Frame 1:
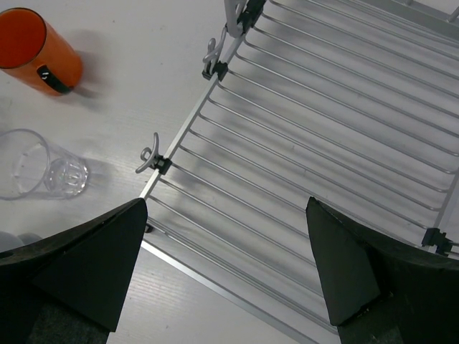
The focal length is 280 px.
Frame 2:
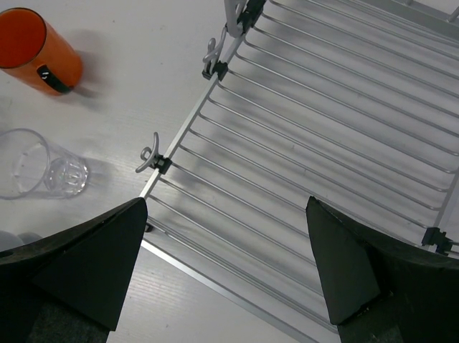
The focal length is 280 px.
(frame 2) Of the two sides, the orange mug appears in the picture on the left.
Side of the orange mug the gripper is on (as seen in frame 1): right
